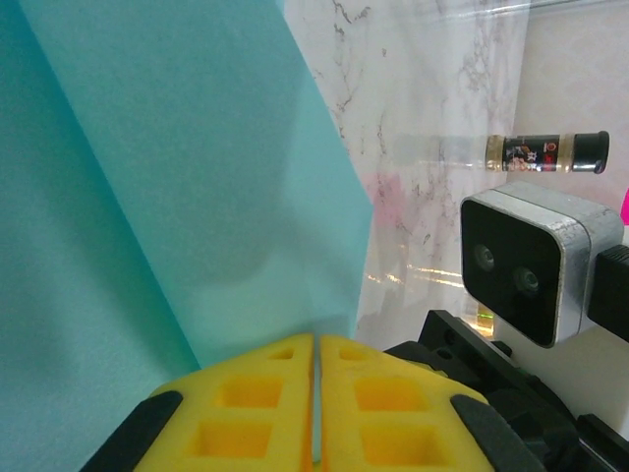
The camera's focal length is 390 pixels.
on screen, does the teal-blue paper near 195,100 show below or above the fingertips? The teal-blue paper near 195,100 appears above the fingertips in the photo.
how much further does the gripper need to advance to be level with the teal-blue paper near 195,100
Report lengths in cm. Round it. It's 1 cm.
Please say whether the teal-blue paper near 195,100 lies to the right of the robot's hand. No
